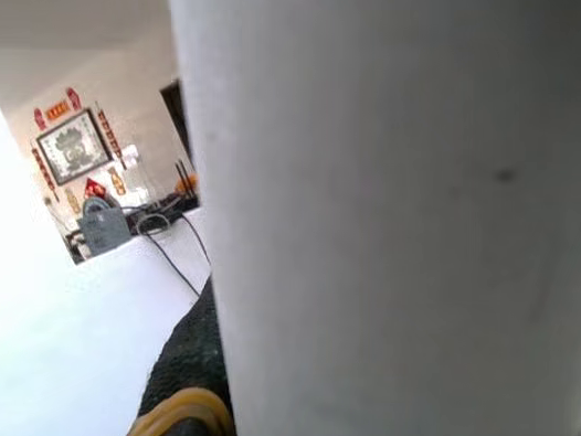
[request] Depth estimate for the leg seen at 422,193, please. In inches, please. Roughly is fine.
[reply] That's 2 in.
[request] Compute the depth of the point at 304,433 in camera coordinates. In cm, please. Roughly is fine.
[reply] It's about 6 cm away.
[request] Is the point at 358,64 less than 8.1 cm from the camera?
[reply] Yes
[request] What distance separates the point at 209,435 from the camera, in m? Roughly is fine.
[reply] Estimated at 0.06 m.
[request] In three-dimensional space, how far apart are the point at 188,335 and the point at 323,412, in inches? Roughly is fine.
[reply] Around 1 in.
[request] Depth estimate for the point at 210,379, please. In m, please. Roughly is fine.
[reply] I'd estimate 0.07 m.
